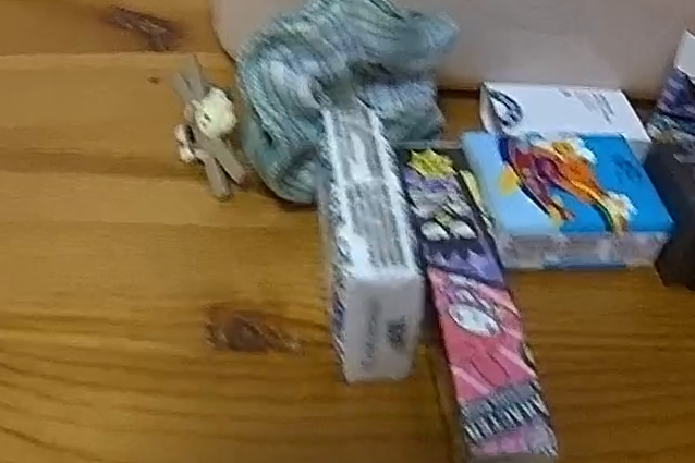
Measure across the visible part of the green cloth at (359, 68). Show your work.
True span ≈ 7.3 cm
Edges: (240, 130), (451, 22)
Span in pixels = √((451 - 240)² + (130 - 22)²) = 237 px
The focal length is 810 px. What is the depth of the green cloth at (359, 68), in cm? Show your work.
Depth = focal length × true span / span in pixels = 810 × 7.3 / 237 = 24.9 cm
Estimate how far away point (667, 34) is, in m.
0.269
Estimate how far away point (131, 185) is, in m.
0.276
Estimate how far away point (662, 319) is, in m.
0.239
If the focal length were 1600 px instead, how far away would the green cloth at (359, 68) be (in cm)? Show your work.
Depth = focal length × true span / span in pixels = 1600 × 7.3 / 237 = 49.3 cm
